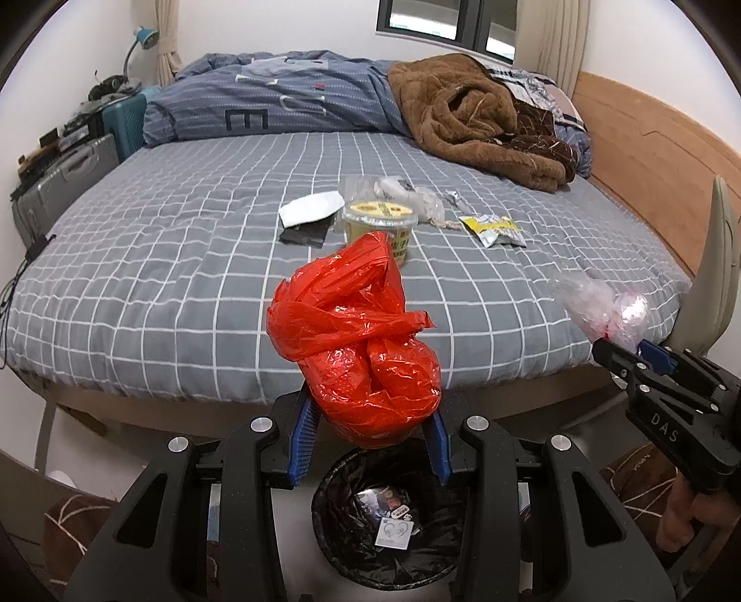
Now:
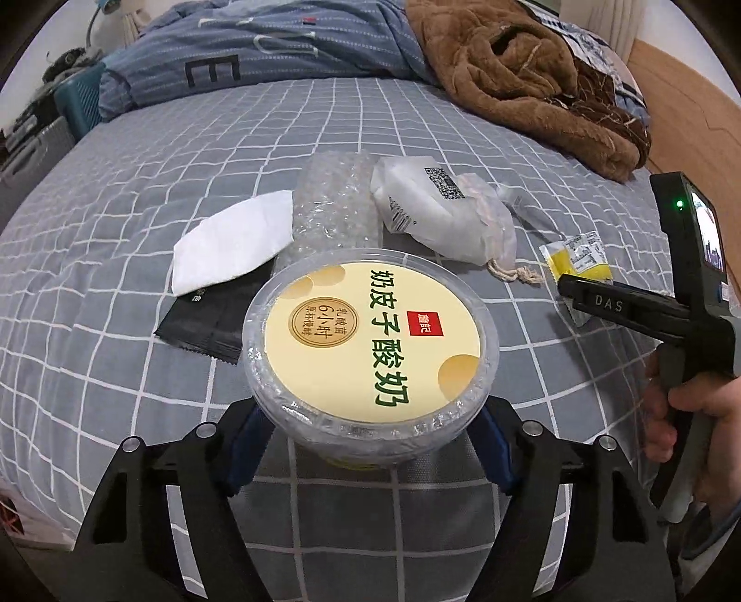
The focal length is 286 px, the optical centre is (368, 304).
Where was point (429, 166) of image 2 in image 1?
[399, 178]
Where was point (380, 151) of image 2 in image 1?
[376, 176]
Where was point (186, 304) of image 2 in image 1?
[291, 230]
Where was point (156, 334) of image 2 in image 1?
[277, 240]
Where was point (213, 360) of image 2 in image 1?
[310, 247]
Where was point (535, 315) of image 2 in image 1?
[454, 239]
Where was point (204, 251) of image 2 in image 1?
[299, 211]
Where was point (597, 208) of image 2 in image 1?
[514, 203]
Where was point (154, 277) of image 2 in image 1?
[268, 222]
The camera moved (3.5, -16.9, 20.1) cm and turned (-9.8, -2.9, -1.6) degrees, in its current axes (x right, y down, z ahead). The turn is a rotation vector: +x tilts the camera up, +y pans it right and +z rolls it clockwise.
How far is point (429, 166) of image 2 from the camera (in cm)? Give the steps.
Match in image 1: (399, 178)
Lens distortion: too large to triangulate
Depth by eye ≈ 17.7 cm
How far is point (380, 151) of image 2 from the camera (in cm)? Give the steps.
Match in image 1: (376, 176)
Lens distortion: too large to triangulate
Depth by eye ≈ 28.8 cm
